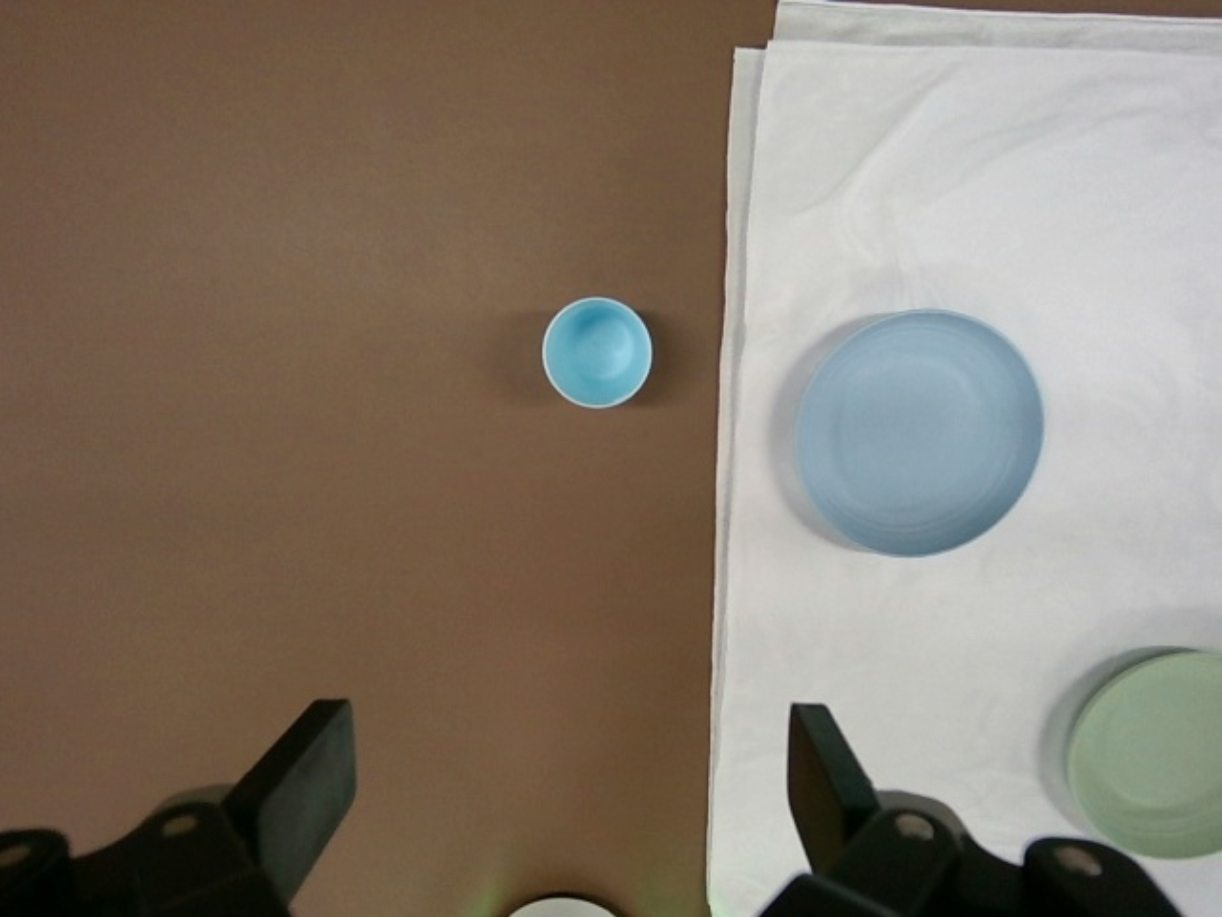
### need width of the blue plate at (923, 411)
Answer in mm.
202mm

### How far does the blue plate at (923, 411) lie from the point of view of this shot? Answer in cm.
59.8cm

